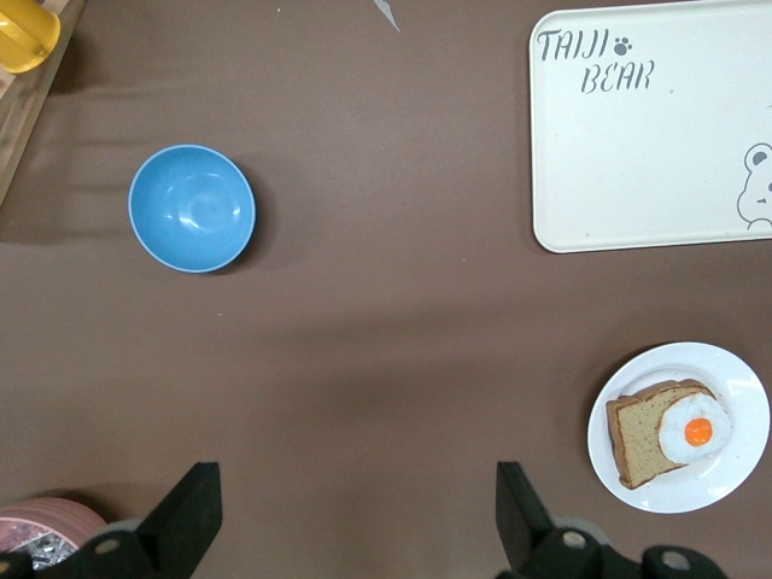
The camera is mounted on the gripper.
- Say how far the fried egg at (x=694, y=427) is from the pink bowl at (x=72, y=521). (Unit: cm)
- 73.2 cm
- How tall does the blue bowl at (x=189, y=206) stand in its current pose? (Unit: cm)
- 4.5 cm
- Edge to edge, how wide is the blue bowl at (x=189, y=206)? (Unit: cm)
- 13.4 cm
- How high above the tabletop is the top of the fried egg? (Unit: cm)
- 4.2 cm
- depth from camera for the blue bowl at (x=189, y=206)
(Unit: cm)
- 53.1 cm
